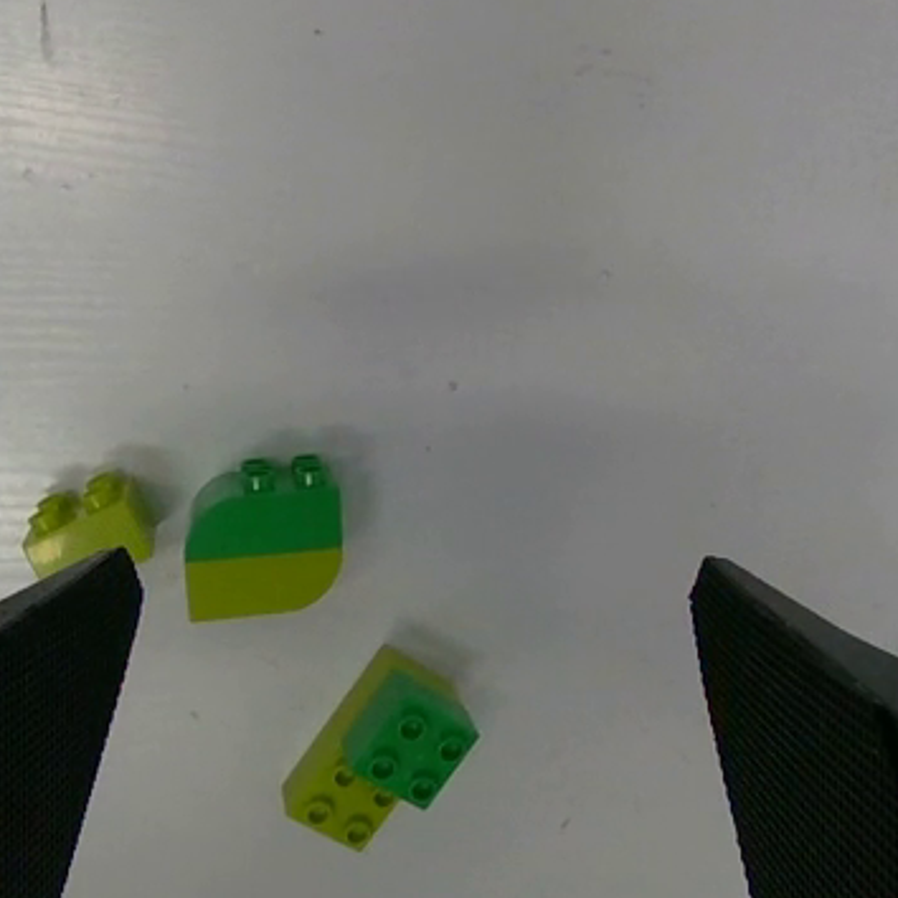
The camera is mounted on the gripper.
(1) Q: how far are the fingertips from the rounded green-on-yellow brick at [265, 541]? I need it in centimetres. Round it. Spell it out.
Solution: Sixteen centimetres
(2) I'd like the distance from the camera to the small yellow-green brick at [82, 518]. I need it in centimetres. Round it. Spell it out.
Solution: Twenty-nine centimetres
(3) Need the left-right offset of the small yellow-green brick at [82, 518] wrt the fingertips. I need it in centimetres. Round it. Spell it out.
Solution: Ten centimetres to the left
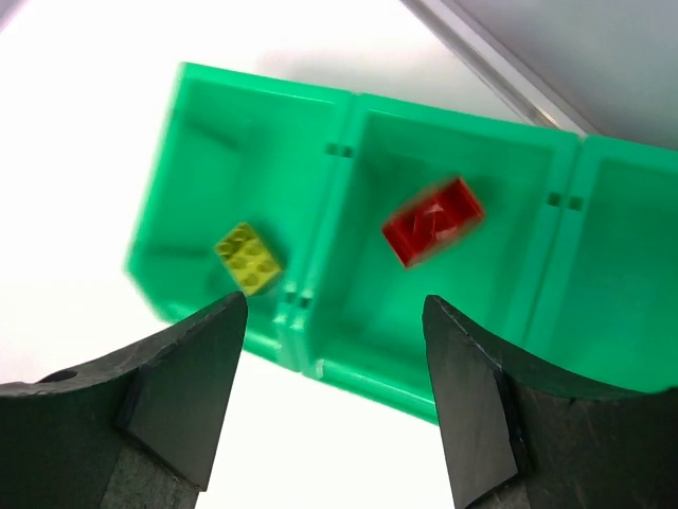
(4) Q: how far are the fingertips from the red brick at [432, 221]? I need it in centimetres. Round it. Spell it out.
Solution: Twelve centimetres
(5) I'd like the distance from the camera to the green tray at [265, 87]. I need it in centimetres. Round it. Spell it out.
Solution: Twenty-five centimetres
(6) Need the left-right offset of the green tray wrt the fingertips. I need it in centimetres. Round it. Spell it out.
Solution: Five centimetres to the left
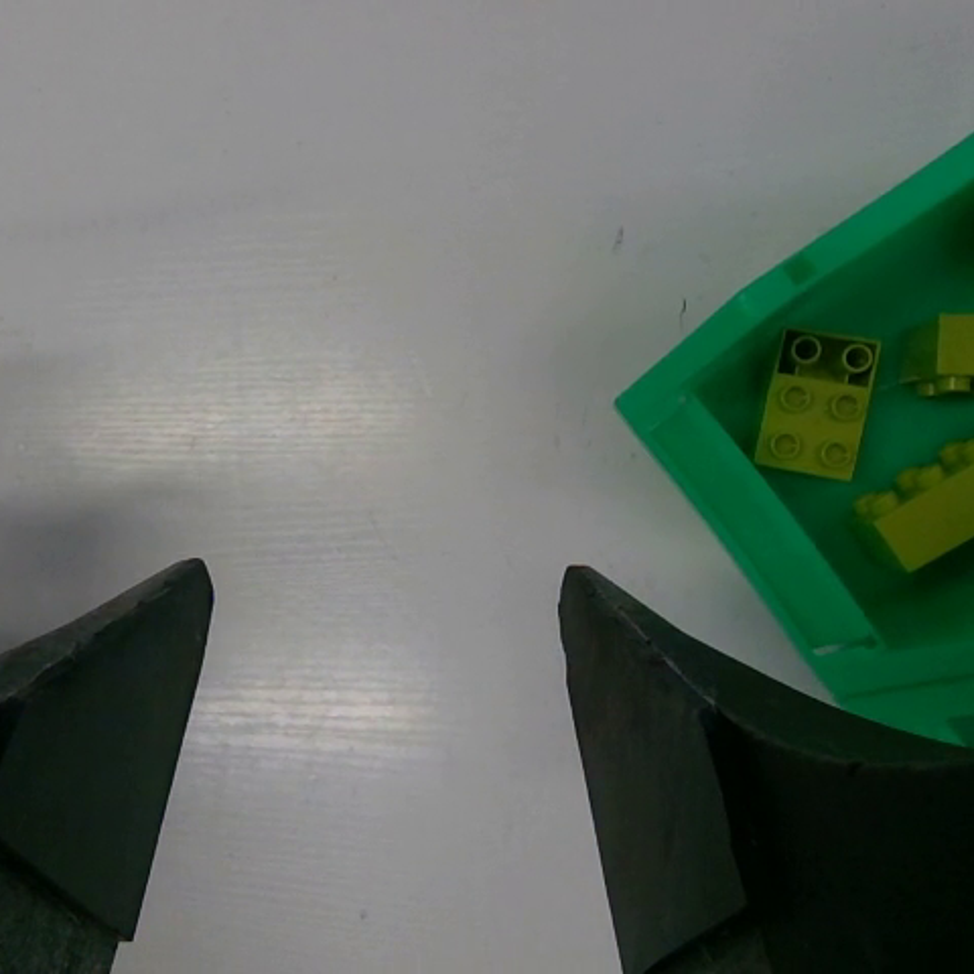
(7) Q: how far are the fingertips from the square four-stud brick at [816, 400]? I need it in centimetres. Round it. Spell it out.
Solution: Nineteen centimetres
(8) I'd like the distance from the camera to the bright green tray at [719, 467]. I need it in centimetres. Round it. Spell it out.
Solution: Twenty-five centimetres
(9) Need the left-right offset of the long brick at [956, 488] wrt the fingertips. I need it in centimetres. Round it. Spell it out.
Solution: Seventeen centimetres to the right
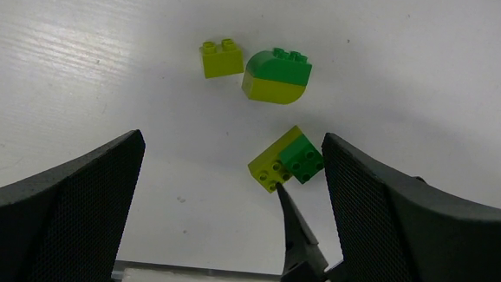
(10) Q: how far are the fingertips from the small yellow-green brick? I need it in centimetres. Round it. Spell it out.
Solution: Thirteen centimetres
